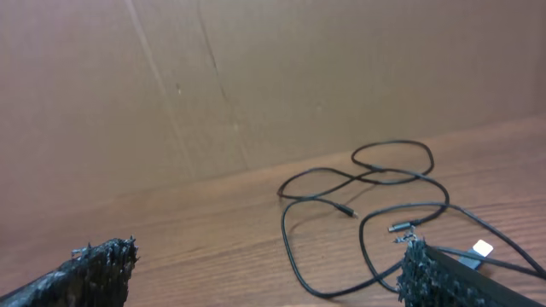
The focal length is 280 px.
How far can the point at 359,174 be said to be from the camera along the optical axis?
521mm

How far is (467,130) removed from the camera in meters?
0.564

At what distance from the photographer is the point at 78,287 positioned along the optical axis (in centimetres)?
6.8

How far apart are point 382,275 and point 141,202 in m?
0.569

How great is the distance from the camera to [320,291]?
1.029 ft

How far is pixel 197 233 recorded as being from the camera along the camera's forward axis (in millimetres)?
485

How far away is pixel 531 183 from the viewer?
0.377 meters

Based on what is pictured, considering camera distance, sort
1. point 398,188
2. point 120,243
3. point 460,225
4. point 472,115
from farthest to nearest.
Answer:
point 472,115 → point 398,188 → point 460,225 → point 120,243

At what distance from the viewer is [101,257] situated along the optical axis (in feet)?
0.255

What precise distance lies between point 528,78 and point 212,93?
24.82 inches

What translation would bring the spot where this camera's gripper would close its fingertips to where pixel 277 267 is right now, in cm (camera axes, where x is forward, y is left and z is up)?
(27.0, -0.9, -11.7)

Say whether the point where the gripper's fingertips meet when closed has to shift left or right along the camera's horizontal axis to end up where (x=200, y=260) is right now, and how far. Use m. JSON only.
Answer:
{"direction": "left", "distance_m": 0.105}

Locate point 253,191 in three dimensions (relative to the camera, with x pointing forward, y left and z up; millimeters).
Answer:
(570, 35, -81)

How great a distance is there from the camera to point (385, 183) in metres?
0.468

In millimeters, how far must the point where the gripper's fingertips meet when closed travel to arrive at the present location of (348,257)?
288

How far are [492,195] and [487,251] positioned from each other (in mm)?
145

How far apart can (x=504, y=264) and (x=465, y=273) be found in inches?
11.54

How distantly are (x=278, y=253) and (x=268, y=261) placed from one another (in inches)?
0.72

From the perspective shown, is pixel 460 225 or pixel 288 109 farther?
pixel 288 109

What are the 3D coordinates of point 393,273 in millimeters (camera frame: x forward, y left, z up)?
(308, -138, -136)

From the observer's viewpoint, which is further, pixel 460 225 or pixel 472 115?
pixel 472 115

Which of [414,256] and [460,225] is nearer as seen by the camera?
[414,256]

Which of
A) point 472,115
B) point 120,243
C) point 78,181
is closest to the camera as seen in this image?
point 120,243

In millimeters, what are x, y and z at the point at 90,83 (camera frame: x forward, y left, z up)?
(635, 418, 157)

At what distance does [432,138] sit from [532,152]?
15.7 centimetres

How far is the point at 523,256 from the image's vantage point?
11.23 inches

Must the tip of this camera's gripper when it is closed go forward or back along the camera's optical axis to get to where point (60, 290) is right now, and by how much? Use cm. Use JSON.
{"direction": "back", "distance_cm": 3.2}
